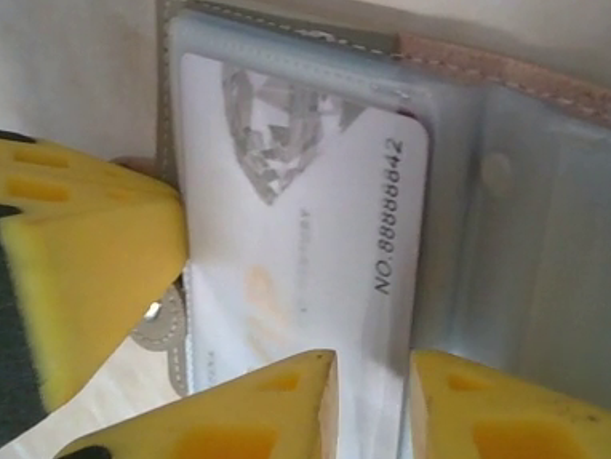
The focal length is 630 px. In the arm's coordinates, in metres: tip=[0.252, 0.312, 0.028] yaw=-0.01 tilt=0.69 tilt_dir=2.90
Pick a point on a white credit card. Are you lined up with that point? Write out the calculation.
White credit card: pixel (315, 216)
Spot straight below the gripper: (403, 357)
Offset right in the image ≈ -0.018 m
Offset up in the image ≈ 0.020 m
Image right, in the arm's axes = (cos(yaw), sin(yaw)) = (cos(-0.01), sin(-0.01)) = (1.000, -0.010)
Image up, in the arm's axes = (-sin(yaw), cos(yaw)) = (0.010, 1.000)
Move = offset right · image right + offset up · image up = -0.018 · (1.000, -0.010) + 0.020 · (0.010, 1.000) = (-0.018, 0.020) m
New position = tip + move = (0.252, 0.312) + (-0.018, 0.020) = (0.234, 0.332) m
Distance to move = √((-0.018)² + 0.020²) = 0.027 m
Lined up (within 0.02 m)? 0.027 ≥ 0.02, so no
